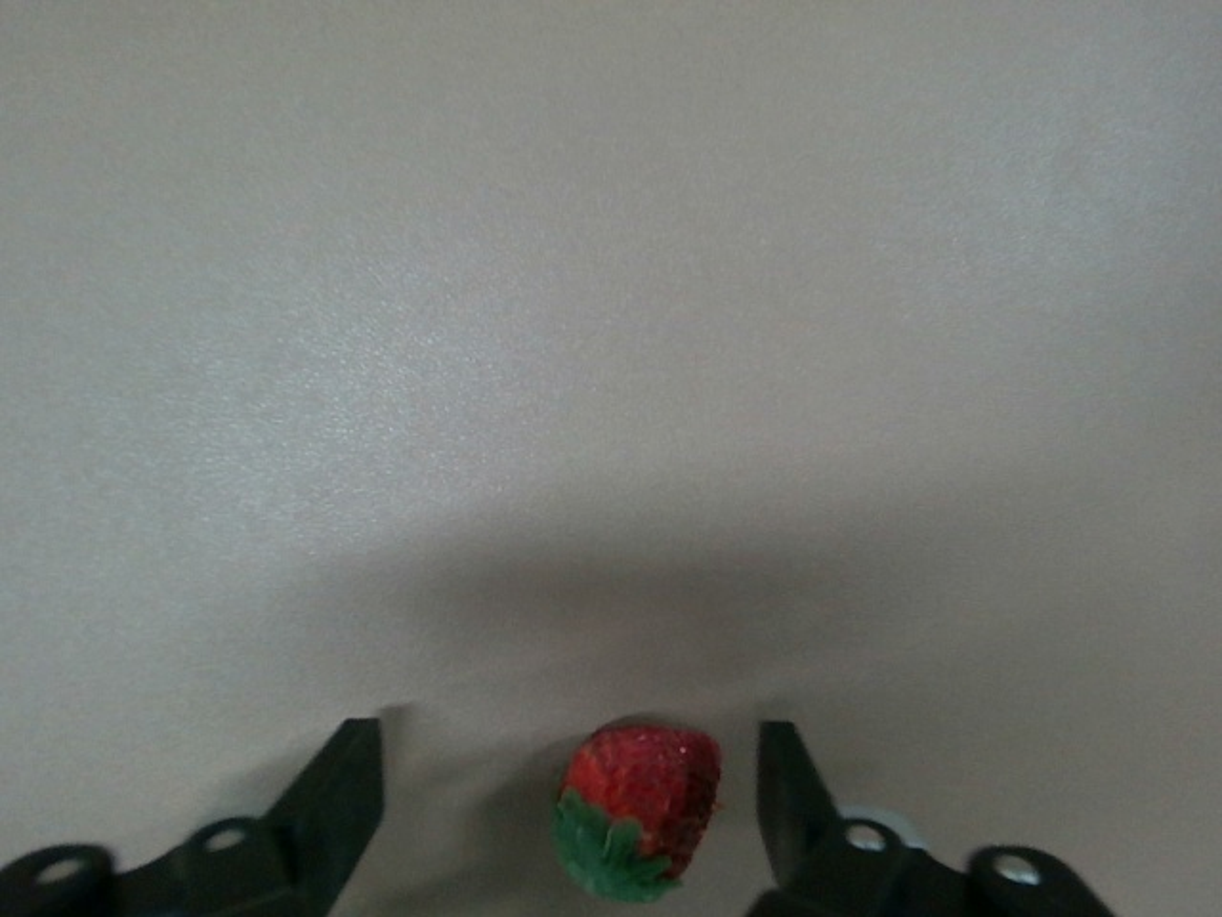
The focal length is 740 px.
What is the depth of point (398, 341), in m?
0.158
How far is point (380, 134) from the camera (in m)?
0.159
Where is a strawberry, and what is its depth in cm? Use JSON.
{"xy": [638, 791], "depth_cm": 14.5}
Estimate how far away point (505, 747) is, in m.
0.158
